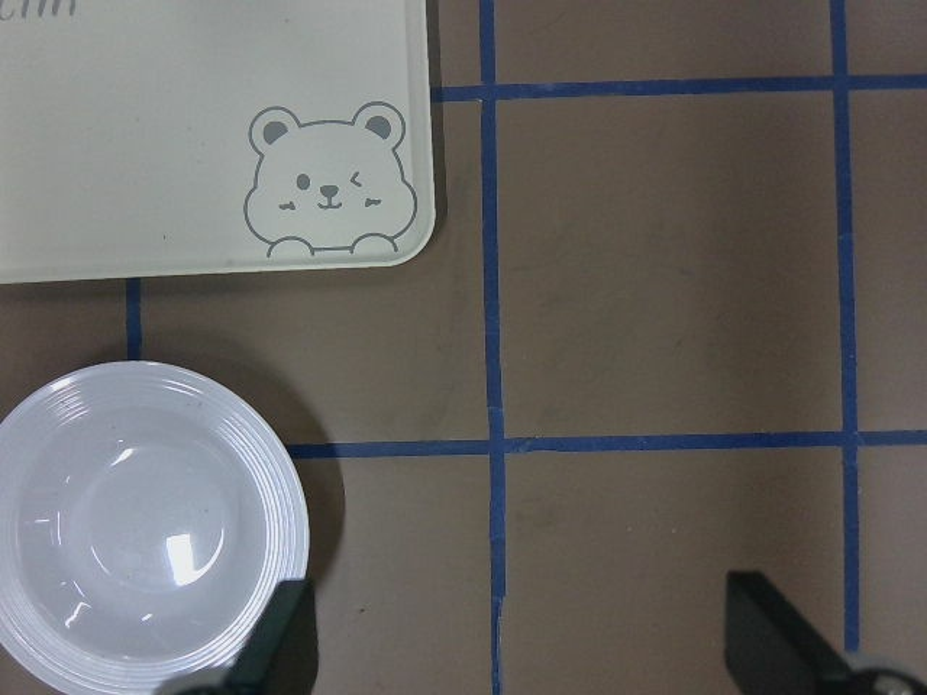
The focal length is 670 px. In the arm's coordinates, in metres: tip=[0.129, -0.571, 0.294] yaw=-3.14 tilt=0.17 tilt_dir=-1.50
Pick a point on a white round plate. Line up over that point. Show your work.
White round plate: at (155, 520)
Where the gripper would land: (492, 458)
Gap right in the picture ~ -0.228 m
Gap up in the picture ~ -0.037 m
Picture right, in the arm's axes = (cos(yaw), sin(yaw)) = (cos(-3.14), sin(-3.14)) = (-1.000, -0.002)
Picture up, in the arm's axes = (-sin(yaw), cos(yaw)) = (0.002, -1.000)
Move = gap right * picture right + gap up * picture up = -0.228 * (-1.000, -0.002) + (-0.037) * (0.002, -1.000) = (0.228, 0.037) m
Goal = tip + move = (0.129, -0.571) + (0.228, 0.037) = (0.357, -0.534) m
Distance to move = sqrt(0.228**2 + 0.037**2) = 0.231 m
Lined up to begin with (within 0.02 m)? 0.231 >= 0.02, so no
